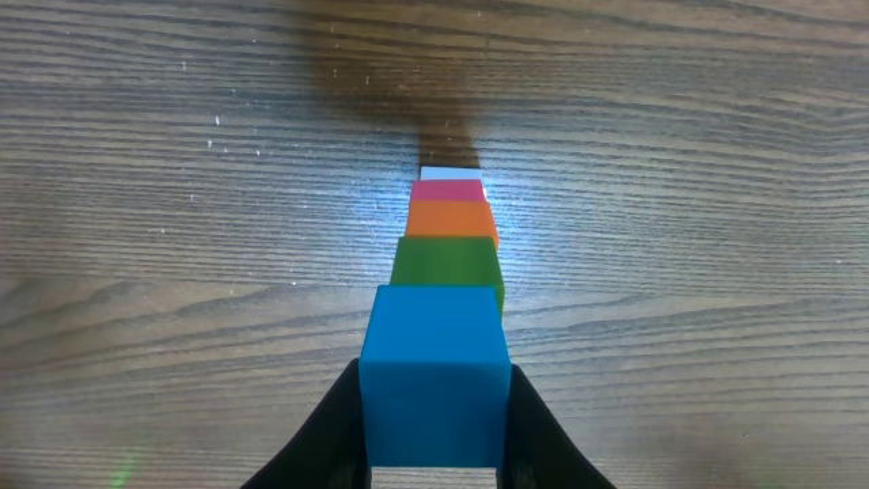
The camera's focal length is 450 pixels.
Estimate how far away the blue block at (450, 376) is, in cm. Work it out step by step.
Actual size ≈ 2.6 cm
Endpoints: (360, 376), (509, 376)
Size in the image = 509 − 360 = 149 px
Depth = focal length × actual size / size in the image = 450 × 2.6 / 149 = 7.9 cm
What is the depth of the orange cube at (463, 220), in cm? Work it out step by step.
Actual size ≈ 2.5 cm
Endpoints: (409, 215), (494, 224)
Size in the image = √((494 − 409)² + (224 − 215)²) = 85 px
Depth = focal length × actual size / size in the image = 450 × 2.5 / 85 = 13.2 cm
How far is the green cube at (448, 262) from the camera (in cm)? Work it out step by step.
Actual size ≈ 2.7 cm
Endpoints: (396, 250), (500, 275)
Size in the image = √((500 − 396)² + (275 − 250)²) = 107 px
Depth = focal length × actual size / size in the image = 450 × 2.7 / 107 = 11.4 cm
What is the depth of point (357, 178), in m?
0.193
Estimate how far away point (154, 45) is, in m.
0.171
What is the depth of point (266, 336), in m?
0.231
